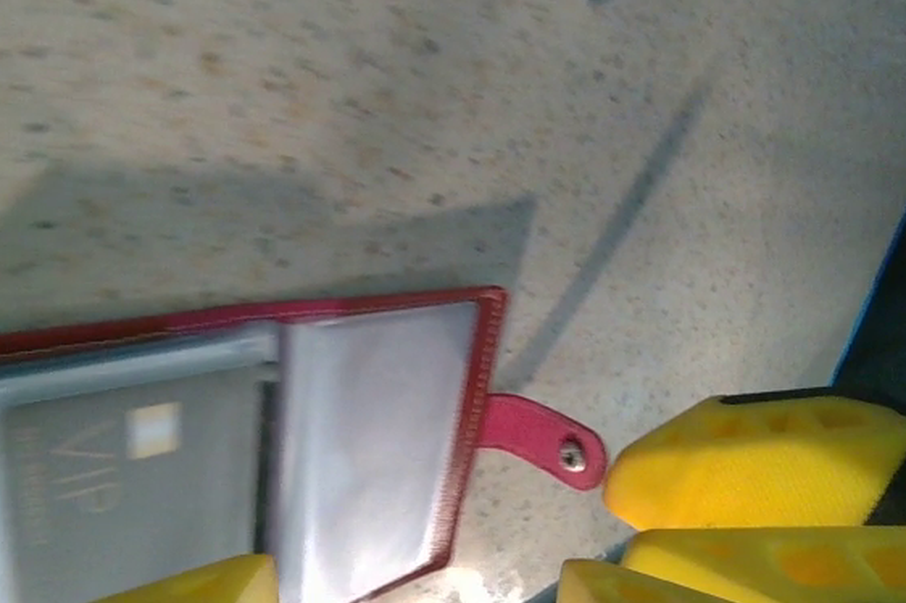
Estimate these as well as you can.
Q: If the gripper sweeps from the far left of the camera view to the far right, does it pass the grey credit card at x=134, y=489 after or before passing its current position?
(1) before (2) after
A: 1
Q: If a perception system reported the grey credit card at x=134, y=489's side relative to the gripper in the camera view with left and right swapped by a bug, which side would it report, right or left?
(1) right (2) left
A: 1
